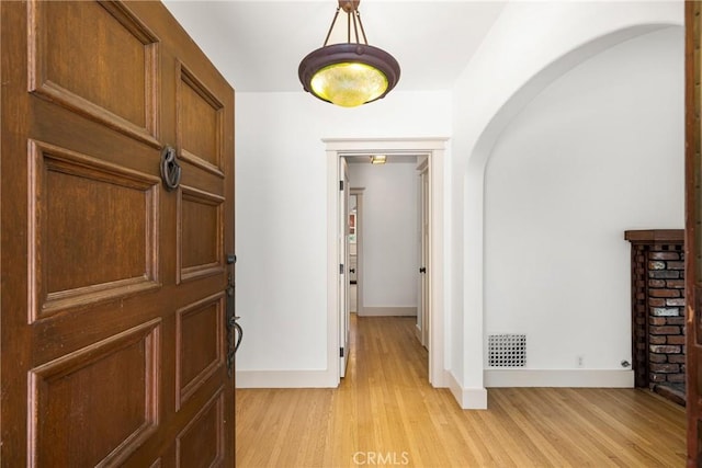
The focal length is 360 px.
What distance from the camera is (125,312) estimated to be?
83 cm

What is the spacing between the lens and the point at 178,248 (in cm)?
108

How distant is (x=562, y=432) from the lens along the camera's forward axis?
2377 millimetres

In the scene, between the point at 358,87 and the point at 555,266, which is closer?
the point at 358,87

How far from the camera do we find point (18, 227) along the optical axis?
22.6 inches

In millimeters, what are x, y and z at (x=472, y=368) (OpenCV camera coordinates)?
(923, 1027, 2721)

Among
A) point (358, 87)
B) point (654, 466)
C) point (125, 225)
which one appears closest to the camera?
point (125, 225)

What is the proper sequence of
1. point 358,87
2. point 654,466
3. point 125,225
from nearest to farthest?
point 125,225 < point 358,87 < point 654,466

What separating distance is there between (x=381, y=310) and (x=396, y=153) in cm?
344

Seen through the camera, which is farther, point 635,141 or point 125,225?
point 635,141

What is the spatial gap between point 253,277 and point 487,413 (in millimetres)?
2125

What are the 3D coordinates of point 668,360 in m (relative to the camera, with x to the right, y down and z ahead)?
(2.68, 1.07, 3.02)

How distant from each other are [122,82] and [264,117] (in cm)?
236

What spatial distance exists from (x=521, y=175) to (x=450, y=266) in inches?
40.0

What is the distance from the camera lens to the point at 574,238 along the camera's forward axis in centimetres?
312

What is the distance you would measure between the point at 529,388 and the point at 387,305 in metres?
3.03

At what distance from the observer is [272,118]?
10.1 ft

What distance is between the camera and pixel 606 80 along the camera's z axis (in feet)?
9.11

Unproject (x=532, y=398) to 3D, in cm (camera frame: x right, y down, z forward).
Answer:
(146, 132, 287)

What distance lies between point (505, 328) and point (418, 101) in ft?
6.93

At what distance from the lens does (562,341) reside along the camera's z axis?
311 cm

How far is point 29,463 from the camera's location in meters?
0.61

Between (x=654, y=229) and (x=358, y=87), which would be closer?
(x=358, y=87)
